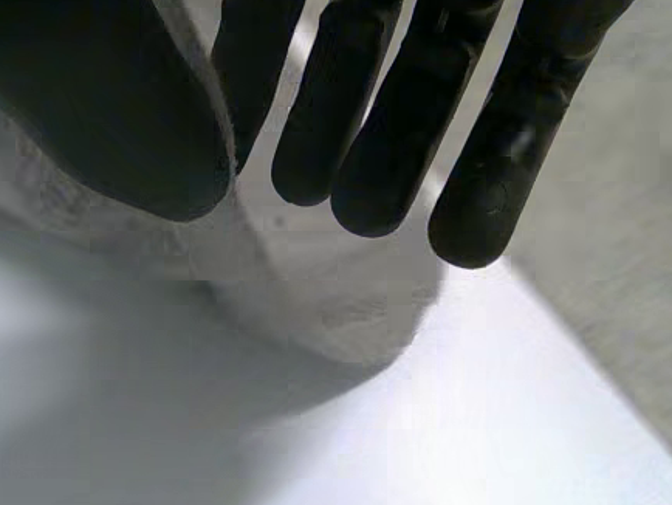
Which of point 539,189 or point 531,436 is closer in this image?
point 531,436

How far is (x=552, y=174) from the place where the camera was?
0.583 m

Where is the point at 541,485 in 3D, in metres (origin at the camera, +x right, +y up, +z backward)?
(0.130, -0.149, -0.400)

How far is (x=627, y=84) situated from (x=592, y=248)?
146mm

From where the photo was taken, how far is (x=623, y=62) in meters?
0.543

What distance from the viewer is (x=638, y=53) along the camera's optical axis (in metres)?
0.537

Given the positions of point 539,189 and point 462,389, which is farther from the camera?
point 539,189

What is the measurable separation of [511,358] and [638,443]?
15.3 centimetres

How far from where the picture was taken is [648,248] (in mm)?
555

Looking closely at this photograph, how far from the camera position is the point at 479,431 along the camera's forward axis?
15.52 inches

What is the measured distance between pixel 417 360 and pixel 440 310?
0.063 meters

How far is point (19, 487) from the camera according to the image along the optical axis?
20.6 cm

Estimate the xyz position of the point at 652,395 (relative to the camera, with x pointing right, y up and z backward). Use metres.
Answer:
(0.282, -0.128, -0.570)

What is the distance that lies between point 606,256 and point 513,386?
18.8 centimetres

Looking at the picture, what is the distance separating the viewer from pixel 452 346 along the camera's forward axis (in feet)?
1.423

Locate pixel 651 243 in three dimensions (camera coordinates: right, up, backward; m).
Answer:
(0.273, 0.008, -0.553)

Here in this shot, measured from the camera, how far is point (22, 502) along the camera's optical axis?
20.4 centimetres

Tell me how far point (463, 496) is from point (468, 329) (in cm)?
14.1

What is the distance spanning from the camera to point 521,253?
60.5 cm
